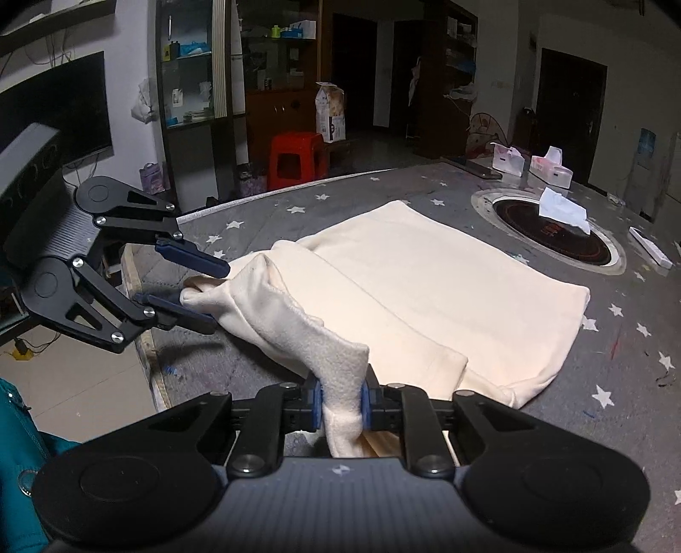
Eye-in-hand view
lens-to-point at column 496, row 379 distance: 19.6cm
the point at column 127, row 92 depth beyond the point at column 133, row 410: 39.1cm
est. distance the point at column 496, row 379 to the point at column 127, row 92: 213.4cm
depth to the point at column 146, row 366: 20.5cm
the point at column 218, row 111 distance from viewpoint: 143.3cm
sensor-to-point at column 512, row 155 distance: 68.6cm
